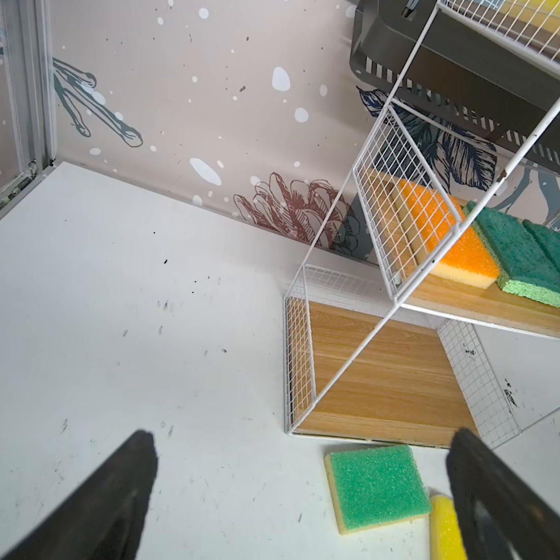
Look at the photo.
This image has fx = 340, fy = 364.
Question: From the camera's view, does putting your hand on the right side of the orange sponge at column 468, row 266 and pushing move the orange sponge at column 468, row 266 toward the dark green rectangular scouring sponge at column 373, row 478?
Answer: Yes

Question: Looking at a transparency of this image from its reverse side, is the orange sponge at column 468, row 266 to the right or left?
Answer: Left

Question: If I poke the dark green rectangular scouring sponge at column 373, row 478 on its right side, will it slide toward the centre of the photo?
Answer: Yes

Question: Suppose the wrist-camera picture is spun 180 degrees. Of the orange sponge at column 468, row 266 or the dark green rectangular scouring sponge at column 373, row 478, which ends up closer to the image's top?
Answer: The dark green rectangular scouring sponge

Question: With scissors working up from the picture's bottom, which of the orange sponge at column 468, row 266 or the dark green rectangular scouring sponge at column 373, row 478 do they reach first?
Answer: The dark green rectangular scouring sponge

